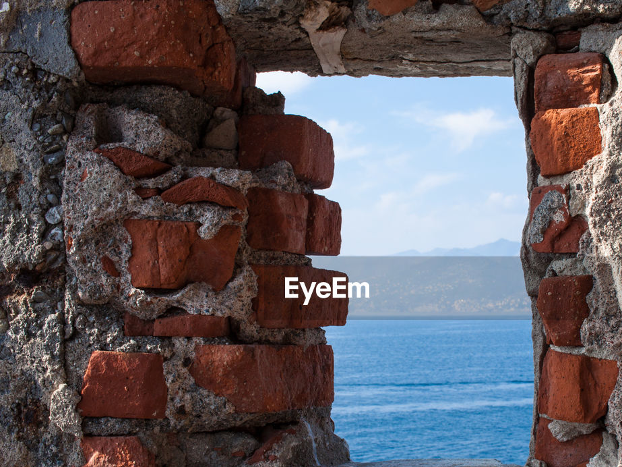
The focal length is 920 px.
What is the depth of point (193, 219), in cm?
141.5
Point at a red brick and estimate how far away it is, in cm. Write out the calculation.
Location: (266, 376)
Edges: (190, 369), (331, 381)
Apparent size = √((331 - 190)² + (381 - 369)²) = 142 px
Real size ≈ 22.0 cm
Distance from the camera = focal length × real size / apparent size = 920 × 22.0 / 142 = 142.5 cm
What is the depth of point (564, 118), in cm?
139.5
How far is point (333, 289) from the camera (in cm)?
150.4
